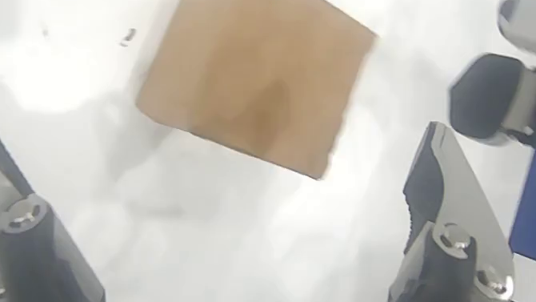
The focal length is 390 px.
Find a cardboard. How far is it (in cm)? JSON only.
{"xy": [258, 64], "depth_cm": 16.9}
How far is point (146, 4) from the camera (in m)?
0.223
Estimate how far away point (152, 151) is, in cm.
23.5
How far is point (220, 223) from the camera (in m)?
0.266
